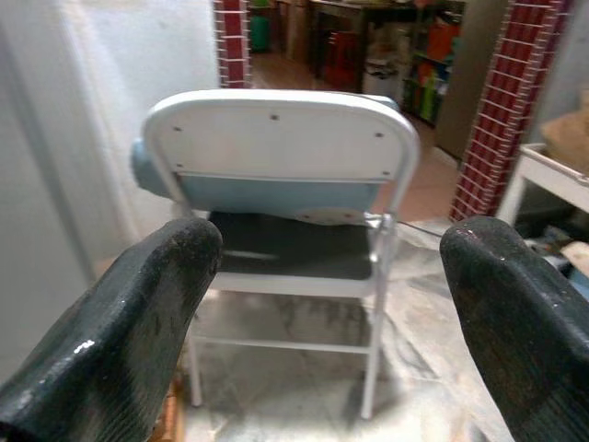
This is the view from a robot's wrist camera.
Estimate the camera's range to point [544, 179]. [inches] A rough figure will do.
48 in
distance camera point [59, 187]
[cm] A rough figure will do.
58 cm
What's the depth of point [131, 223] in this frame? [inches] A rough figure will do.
41 in
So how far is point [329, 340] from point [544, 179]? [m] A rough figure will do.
0.89 m
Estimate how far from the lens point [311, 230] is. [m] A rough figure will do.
0.84 m
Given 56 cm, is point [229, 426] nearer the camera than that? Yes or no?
no
